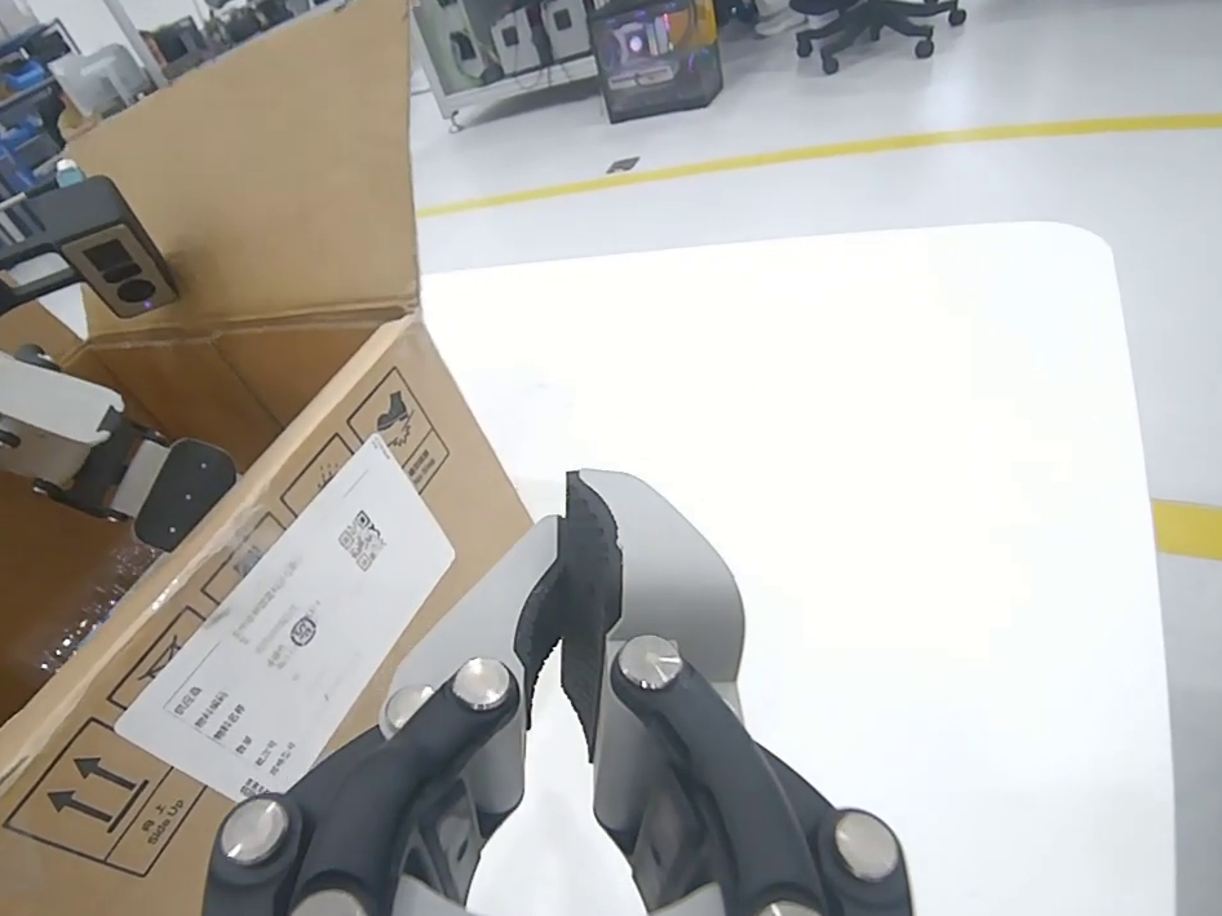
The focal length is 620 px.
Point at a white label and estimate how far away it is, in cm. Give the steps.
Position in the image: (249, 702)
Endpoints: (188, 773), (424, 504)
Size in the image = √((424 − 188)² + (773 − 504)²) = 358 px
Real size ≈ 11.9 cm
Depth = focal length × real size / size in the image = 620 × 11.9 / 358 = 20.6 cm
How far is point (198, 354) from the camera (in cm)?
33.2
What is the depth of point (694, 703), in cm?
8.1
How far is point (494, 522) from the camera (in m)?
0.28
